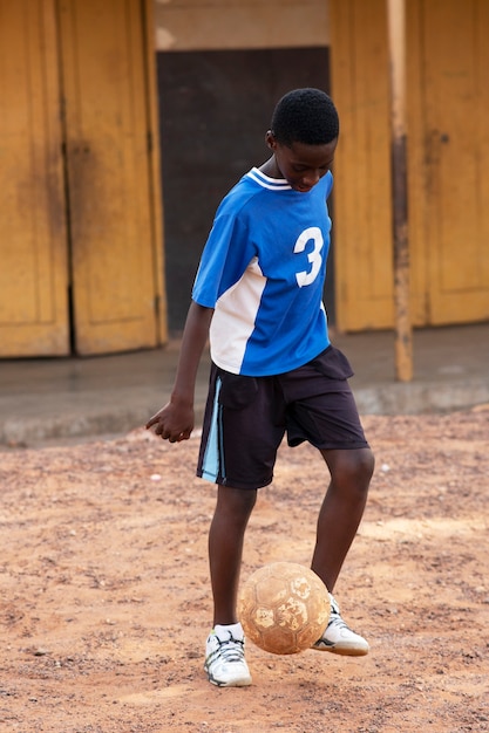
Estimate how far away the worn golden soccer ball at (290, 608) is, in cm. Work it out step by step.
Edge pixels: (284, 561), (284, 655)
True size ≈ 27.4 cm
Size in pixels = 655 - 561 = 94 px
Focal length ≈ 2610 px
Distance from the camera = focal length * true size / size in pixels = 2610 * 27.4 / 94 = 760.8 cm
